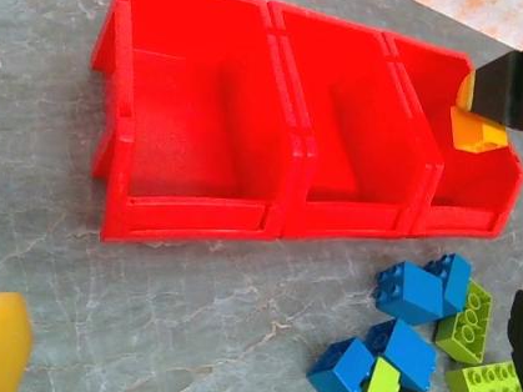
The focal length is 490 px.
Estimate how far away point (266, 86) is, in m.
0.360
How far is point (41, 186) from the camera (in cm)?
30.9
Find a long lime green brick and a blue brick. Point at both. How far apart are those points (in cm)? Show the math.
Long lime green brick: at (461, 335), depth ≈ 38.2 cm
Blue brick: at (338, 375), depth ≈ 30.6 cm
Difference across the image ≈ 10.9 cm
Depth difference = 38.2 − 30.6 = 7.6 cm
Distance = √(difference across the image² + depth difference²) = √(10.9² + 7.6²) = 13.3 cm
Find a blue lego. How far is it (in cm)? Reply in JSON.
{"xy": [392, 338], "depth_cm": 33.8}
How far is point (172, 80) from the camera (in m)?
0.401
